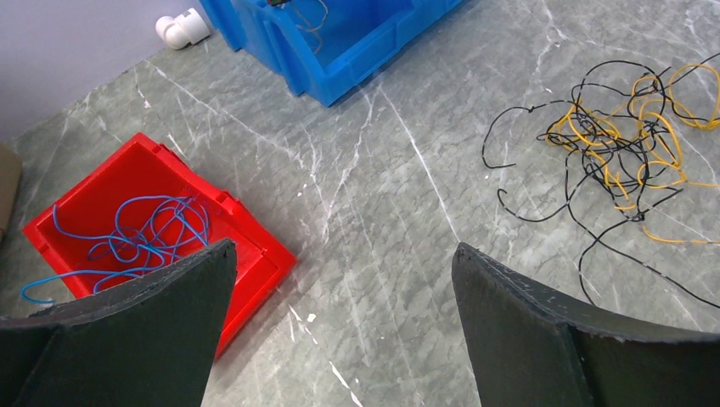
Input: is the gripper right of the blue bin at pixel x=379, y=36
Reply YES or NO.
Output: NO
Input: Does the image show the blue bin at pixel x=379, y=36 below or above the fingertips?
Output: above
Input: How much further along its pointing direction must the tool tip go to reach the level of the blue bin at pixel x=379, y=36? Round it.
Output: 12 inches
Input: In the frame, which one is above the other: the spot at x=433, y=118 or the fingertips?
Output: the spot at x=433, y=118
